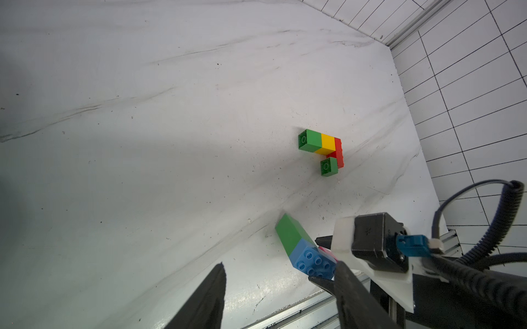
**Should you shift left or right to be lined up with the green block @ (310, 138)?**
Right for the green block @ (310, 138).

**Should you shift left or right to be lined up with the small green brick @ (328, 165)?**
Right for the small green brick @ (328, 165).

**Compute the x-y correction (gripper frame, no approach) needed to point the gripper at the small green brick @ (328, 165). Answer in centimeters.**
It's 11.9 cm to the right and 8.9 cm down in the gripper's frame.

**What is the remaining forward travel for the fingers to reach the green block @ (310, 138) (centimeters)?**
29.6 cm more.

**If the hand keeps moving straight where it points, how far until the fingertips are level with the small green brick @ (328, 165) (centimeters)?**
That'd be 29.0 cm.

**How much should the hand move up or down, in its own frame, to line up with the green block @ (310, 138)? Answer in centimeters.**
The gripper's vertical error to the green block @ (310, 138), expressed in its own frame, is 3.6 cm down.

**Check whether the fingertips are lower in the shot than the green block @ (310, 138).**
Yes.

